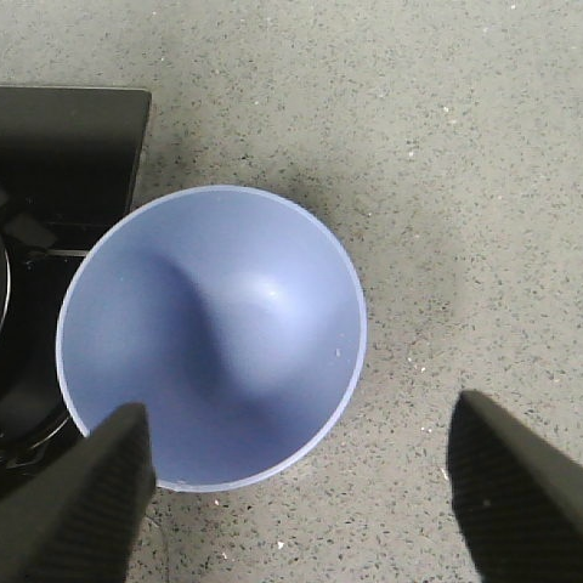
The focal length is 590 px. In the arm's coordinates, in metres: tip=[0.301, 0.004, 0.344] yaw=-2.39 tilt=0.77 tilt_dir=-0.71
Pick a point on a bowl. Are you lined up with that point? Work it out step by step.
Bowl: pixel (211, 334)
Spot straight below the gripper: (348, 496)
Error right in the picture: about -0.074 m
Error up in the picture: about 0.089 m
Picture right, in the arm's axes = (cos(yaw), sin(yaw)) = (cos(-2.39), sin(-2.39)) = (-0.731, -0.683)
Picture up, in the arm's axes = (-sin(yaw), cos(yaw)) = (0.683, -0.731)
Move = error right * picture right + error up * picture up = -0.074 * (-0.731, -0.683) + 0.089 * (0.683, -0.731) = (0.115, -0.015) m
Target = tip + move = (0.301, 0.004) + (0.115, -0.015) = (0.416, -0.011) m
Length of the move = sqrt(0.115^2 + (-0.015)^2) = 0.116 m
Lined up (within 0.02 m)? 0.116 >= 0.02, so no
